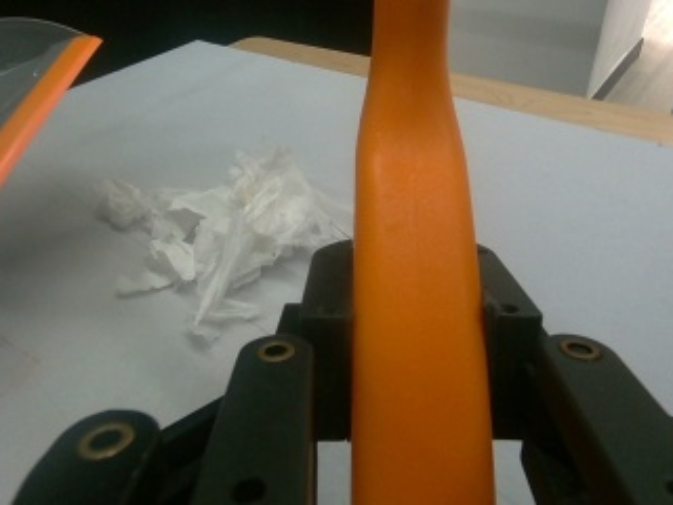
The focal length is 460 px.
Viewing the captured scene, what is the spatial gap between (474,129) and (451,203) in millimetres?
326

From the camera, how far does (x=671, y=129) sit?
0.38 m

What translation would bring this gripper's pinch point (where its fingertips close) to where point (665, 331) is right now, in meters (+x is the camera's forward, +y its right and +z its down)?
(0.101, 0.145, 0.032)

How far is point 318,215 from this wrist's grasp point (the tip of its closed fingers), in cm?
17.9

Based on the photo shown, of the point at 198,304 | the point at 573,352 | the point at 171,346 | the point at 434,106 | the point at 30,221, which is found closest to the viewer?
the point at 573,352

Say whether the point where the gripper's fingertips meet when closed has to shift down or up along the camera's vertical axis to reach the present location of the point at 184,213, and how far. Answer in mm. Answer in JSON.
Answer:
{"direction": "up", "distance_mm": 31}

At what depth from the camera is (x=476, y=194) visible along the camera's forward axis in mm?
313

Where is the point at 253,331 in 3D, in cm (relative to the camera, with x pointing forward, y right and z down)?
(24.7, -4.4, 4.2)

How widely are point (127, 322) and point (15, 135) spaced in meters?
0.11

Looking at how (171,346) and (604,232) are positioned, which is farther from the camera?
(604,232)

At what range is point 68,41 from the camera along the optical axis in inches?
11.56

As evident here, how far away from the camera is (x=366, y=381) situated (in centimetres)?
7.4

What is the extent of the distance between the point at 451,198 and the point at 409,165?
0.035 feet

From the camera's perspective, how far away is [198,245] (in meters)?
0.28

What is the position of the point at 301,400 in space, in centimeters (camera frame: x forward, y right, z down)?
(6.1, -0.5, 2.0)

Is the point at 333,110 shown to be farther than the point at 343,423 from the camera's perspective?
Yes

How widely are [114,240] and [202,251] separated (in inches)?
3.39

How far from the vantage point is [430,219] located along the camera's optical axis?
3.28 inches

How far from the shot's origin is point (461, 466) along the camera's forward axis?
0.219ft

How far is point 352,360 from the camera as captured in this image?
0.08 metres

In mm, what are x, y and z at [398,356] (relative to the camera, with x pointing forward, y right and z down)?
(74, 10, 17)

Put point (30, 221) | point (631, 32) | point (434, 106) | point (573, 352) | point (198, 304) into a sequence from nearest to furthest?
point (573, 352)
point (434, 106)
point (198, 304)
point (30, 221)
point (631, 32)

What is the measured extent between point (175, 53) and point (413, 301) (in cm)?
64.5

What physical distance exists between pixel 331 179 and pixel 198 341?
0.530ft

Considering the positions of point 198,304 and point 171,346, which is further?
point 198,304

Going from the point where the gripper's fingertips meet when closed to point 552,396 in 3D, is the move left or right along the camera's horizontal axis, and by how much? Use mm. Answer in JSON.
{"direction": "right", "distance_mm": 17}

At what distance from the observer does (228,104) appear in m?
0.48
